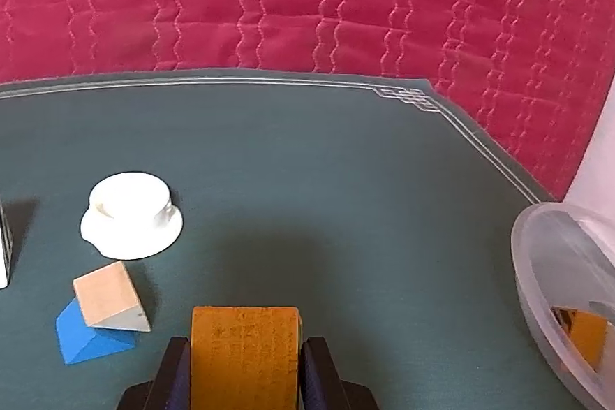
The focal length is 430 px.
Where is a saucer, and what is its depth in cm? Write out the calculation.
Location: (138, 244)
Endpoints: (81, 234), (180, 232)
Apparent size = sqrt((180 - 81)^2 + (234 - 232)^2) = 99 px
Physical size ≈ 6.4 cm
Distance = focal length * physical size / apparent size = 430 * 6.4 / 99 = 27.8 cm
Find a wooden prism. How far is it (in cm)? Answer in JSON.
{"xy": [108, 297], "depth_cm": 19.9}
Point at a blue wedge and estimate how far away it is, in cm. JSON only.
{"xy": [87, 340], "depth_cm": 19.0}
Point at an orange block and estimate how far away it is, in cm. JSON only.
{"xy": [244, 374], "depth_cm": 11.1}
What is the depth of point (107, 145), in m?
0.345
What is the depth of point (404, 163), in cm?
37.9
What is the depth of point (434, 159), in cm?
39.3
